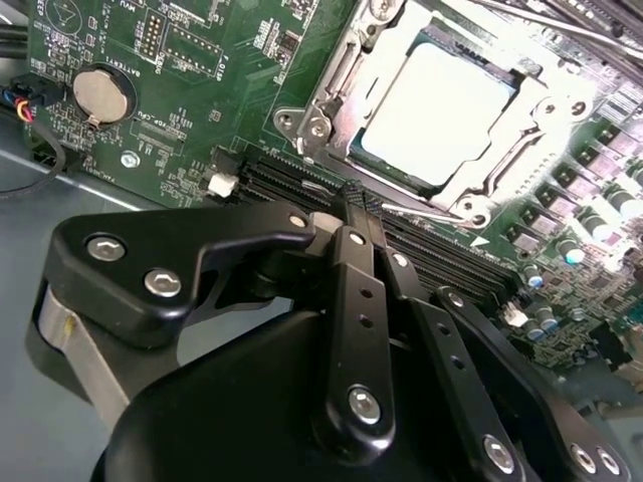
direct distance the cpu seen at 437,110–the coin battery seen at 103,95 (cm):
12
viewer distance to the spot at 225,267 (cm):
10
the metal-framed socket seen at 318,121 depth (cm):
15
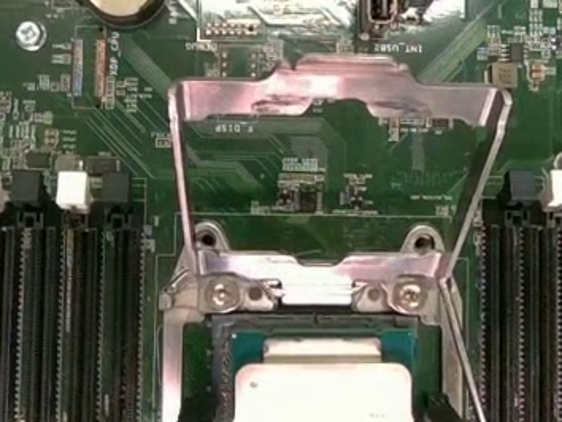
direct distance the spot at 310,359–the spot at 11,321 (cm):
7
viewer distance to the spot at 551,338 (cm):
16
the spot at 208,7 depth (cm):
16
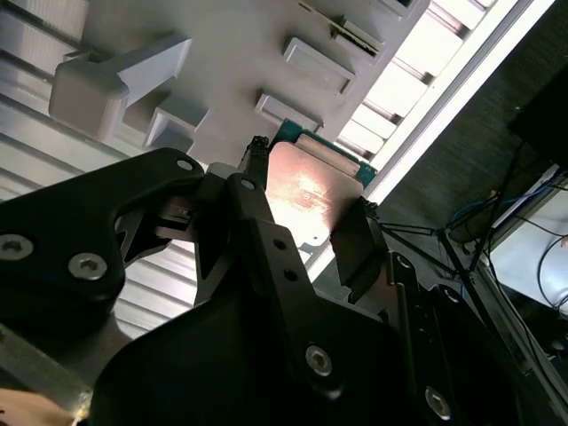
direct distance the cpu seen at 311,192–the spot at 145,276 (cm):
34
viewer distance to the cpu seen at 311,192 (cm):
15
the spot at 145,276 depth (cm):
42
